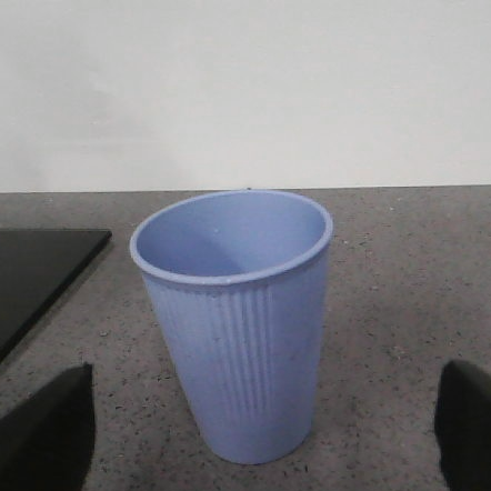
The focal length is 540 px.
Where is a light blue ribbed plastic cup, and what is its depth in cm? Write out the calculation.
Position in the image: (230, 261)
Endpoints: (214, 193), (307, 434)
Size in the image = √((307 - 214)² + (434 - 193)²) = 258 px
Actual size ≈ 12.1 cm
Distance from the camera = focal length × actual size / size in the image = 540 × 12.1 / 258 = 25.3 cm
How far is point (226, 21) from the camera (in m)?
0.47
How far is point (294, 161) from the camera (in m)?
0.52
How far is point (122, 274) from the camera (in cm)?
41.6
